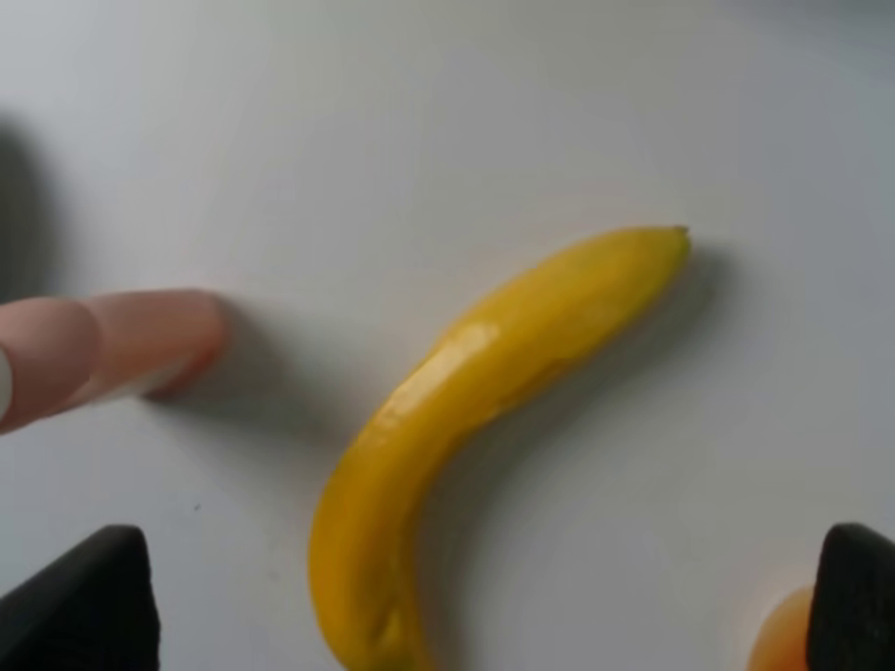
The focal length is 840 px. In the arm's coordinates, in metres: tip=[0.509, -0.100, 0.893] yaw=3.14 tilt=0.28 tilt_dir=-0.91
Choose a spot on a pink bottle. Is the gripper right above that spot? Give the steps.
Pink bottle: at (111, 351)
Spot straight below the gripper: (542, 359)
Error right in the picture ≈ -0.120 m
Error up in the picture ≈ 0.008 m
Picture right, in the arm's axes = (cos(yaw), sin(yaw)) = (cos(3.14), sin(3.14)) = (-1.000, 0.002)
Picture up, in the arm's axes = (-sin(yaw), cos(yaw)) = (-0.002, -1.000)
Move = error right × picture right + error up × picture up = -0.120 × (-1.000, 0.002) + 0.008 × (-0.002, -1.000) = (0.120, -0.008) m
Goal = tip + move = (0.509, -0.100) + (0.120, -0.008) = (0.629, -0.108) m
Distance to move = √(0.120² + (-0.008)²) = 0.120 m
Lined up (within 0.02 m)? 0.120 ≥ 0.02, so no
